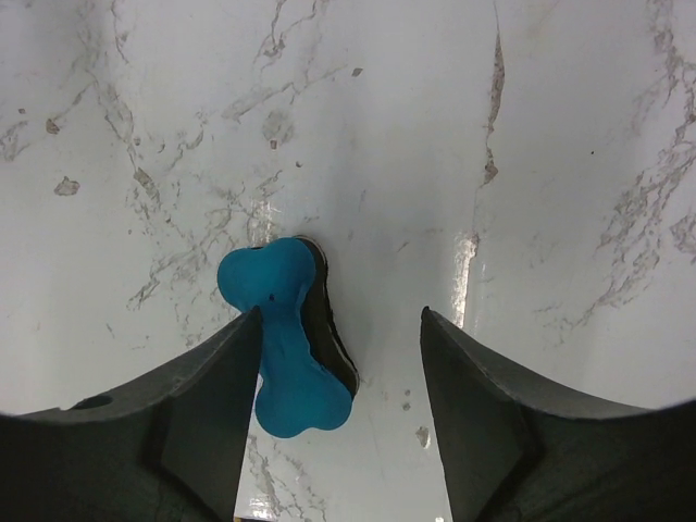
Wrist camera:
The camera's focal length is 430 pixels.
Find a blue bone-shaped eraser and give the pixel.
[285, 337]
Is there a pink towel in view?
no
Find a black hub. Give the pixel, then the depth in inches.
can't see any black hub
